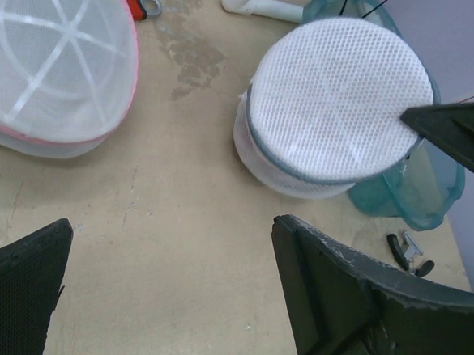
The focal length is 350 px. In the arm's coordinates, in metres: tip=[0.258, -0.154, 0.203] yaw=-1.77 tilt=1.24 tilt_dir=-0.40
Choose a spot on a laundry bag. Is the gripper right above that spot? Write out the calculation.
Laundry bag: pixel (24, 27)
Going straight down, the gripper lands at: (74, 258)
Error right in the image ≈ -0.073 m
Error up in the image ≈ 0.126 m
Image right, in the arm's axes = (cos(yaw), sin(yaw)) = (cos(-1.77), sin(-1.77)) = (-0.198, -0.980)
Image up, in the arm's axes = (-sin(yaw), cos(yaw)) = (0.980, -0.198)
Move = error right · image right + error up · image up = -0.073 · (-0.198, -0.980) + 0.126 · (0.980, -0.198) = (0.138, 0.047) m
Goal = tip + move = (0.258, -0.154) + (0.138, 0.047) = (0.396, -0.107) m
Length of the move = √(0.138² + 0.047²) = 0.146 m
Lined up (within 0.02 m)? 0.146 ≥ 0.02, so no
